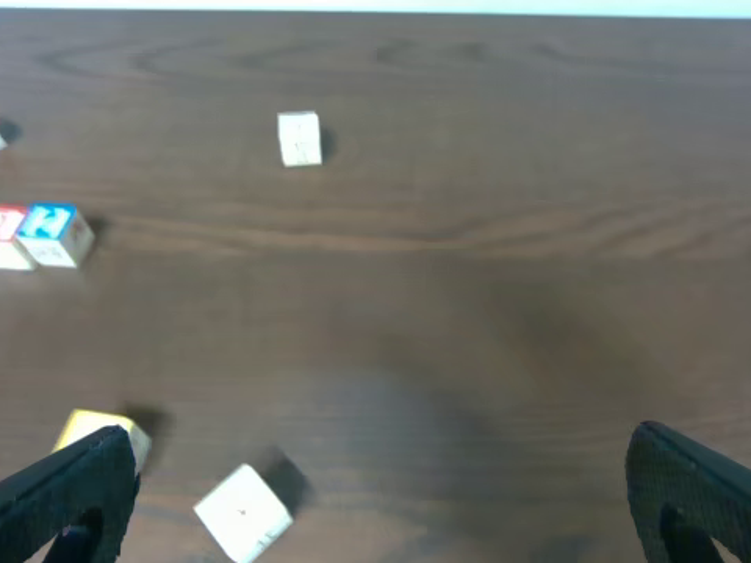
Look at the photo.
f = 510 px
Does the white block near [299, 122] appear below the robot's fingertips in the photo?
No.
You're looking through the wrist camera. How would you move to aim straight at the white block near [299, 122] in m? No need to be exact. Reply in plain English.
Adjust 0.06 meters left and 0.02 meters up.
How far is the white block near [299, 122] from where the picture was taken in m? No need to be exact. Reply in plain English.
Estimated at 0.40 meters.
